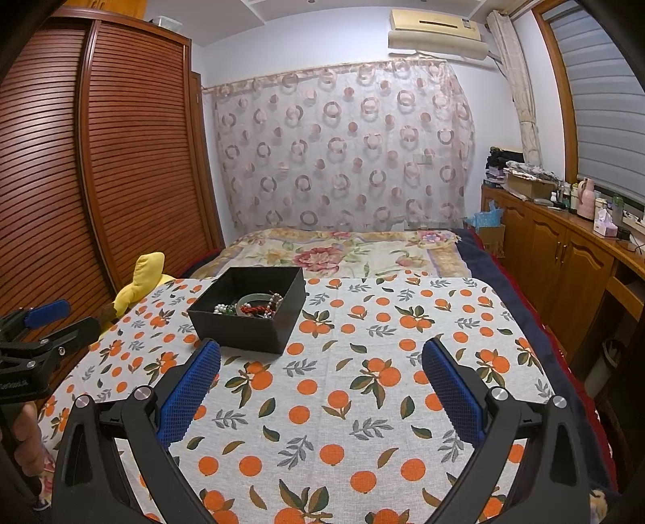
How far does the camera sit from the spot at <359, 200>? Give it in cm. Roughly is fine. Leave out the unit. 209
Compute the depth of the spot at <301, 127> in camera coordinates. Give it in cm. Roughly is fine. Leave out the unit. 187
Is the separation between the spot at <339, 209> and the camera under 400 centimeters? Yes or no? Yes.
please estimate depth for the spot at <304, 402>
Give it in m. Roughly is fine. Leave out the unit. 0.23
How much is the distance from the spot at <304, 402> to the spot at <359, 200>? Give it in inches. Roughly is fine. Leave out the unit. 80
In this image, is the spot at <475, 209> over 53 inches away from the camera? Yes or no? Yes.
